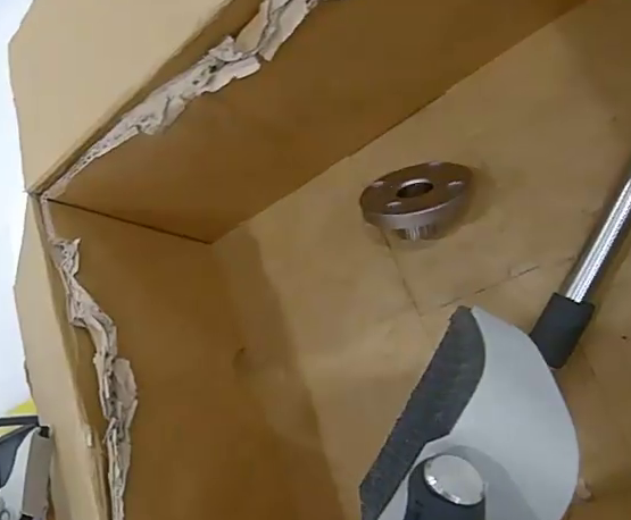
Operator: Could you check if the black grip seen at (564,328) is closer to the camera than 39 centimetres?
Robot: yes
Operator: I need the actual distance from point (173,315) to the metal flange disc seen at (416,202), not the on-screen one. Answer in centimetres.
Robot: around 15.6 centimetres
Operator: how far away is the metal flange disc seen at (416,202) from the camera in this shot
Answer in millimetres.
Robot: around 320 millimetres
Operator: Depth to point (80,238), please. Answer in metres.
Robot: around 0.289 metres
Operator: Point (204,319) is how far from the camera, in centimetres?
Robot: around 35.6 centimetres
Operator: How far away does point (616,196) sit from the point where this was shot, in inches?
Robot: around 11.5 inches
